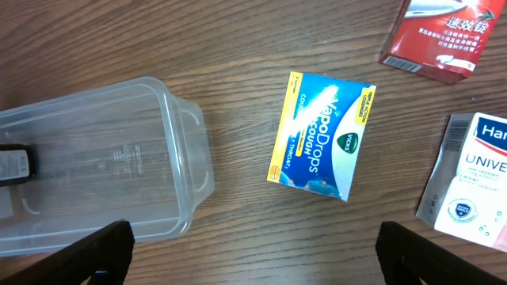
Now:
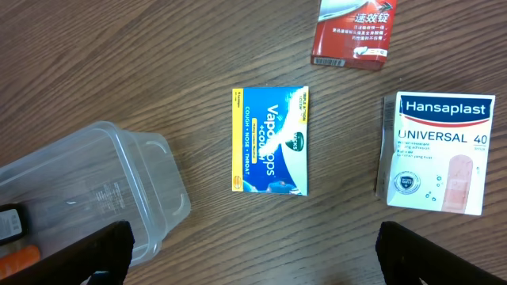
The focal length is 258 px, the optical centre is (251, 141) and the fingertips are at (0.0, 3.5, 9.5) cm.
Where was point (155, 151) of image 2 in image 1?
[188, 121]
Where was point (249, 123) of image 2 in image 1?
[302, 113]
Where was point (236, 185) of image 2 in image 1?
[272, 175]
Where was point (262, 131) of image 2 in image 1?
[315, 124]
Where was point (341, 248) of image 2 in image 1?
[364, 261]
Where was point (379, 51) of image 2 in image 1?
[467, 64]
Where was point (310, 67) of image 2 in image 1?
[377, 66]
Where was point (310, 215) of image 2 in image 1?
[341, 221]
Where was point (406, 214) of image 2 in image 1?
[442, 240]
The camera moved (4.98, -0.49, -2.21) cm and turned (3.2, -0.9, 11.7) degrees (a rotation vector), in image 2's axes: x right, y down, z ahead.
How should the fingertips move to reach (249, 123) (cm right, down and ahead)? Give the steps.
Same point in image 1: (302, 113)
Lens distortion: small
With the camera's turn undone = (302, 113) rotated by (-3.2, 0.9, -11.7) degrees = (301, 117)
Parallax in x = 301 - 249 = 52 px
Pixels from centre = 301 - 251 = 50 px
Depth = (focal length × move right - pixels from centre × move ahead) / parallax = (258 × 4.98 - 50 × (-2.21)) / 52 = (1284.84 - (-110.5)) / 52 = 1395.34 / 52 = 26.8 cm
Right of the camera = (x - centre x) × depth / focal length = (249 - 251) × 26.8 / 258 = -0.2 cm
Down from the camera = (y - centre y) × depth / focal length = (123 - 141) × 26.8 / 258 = -1.9 cm
Offset = (right, down, depth) - fingertips = (-0.2, -1.9, 26.8) - (0.0, 3.5, 9.5) = (-0.2, -5.4, 17.3) cm
Would the fingertips close on that exact spot? no
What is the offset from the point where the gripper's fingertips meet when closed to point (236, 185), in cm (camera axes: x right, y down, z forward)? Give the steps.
Same point in image 1: (272, 175)
Lens distortion: small
With the camera's turn undone = (272, 175) rotated by (-3.2, 0.9, -11.7) degrees = (284, 184)
Parallax in x = 284 - 236 = 48 px
Pixels from centre = 284 - 251 = 33 px
Depth = (focal length × move right - pixels from centre × move ahead) / parallax = (258 × 4.98 - 33 × (-2.21)) / 48 = (1284.84 - (-72.93)) / 48 = 1357.77 / 48 = 28.3 cm
Right of the camera = (x - centre x) × depth / focal length = (236 - 251) × 28.3 / 258 = -1.6 cm
Down from the camera = (y - centre y) × depth / focal length = (185 - 141) × 28.3 / 258 = 4.8 cm
Offset = (right, down, depth) - fingertips = (-1.6, 4.8, 28.3) - (0.0, 3.5, 9.5) = (-1.6, 1.3, 18.8) cm
Would the fingertips close on that exact spot? no
